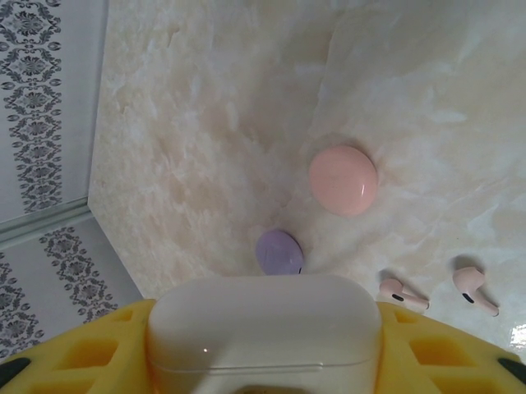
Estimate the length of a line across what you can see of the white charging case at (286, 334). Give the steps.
True size: about 5.2 cm
Endpoints: (148, 334), (380, 334)
Apparent size = 380 - 148 = 232 px
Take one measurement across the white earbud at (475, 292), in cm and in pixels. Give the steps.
True size: about 2.8 cm
Endpoints: (464, 268), (484, 310)
Apparent size = sqrt((484 - 464)^2 + (310 - 268)^2) = 47 px
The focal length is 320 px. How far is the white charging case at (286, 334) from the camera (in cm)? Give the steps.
Distance from the camera = focal length * true size / apparent size = 320 * 5.2 / 232 = 7.2 cm
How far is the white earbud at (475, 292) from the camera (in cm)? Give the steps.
Distance from the camera = focal length * true size / apparent size = 320 * 2.8 / 47 = 19.1 cm
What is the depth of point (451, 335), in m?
0.070
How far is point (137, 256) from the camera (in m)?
0.592
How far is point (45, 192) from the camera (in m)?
0.646
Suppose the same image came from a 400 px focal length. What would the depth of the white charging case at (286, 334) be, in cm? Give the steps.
Distance from the camera = focal length * true size / apparent size = 400 * 5.2 / 232 = 9.0 cm
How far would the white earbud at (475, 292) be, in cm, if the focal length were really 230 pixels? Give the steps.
Distance from the camera = focal length * true size / apparent size = 230 * 2.8 / 47 = 13.7 cm
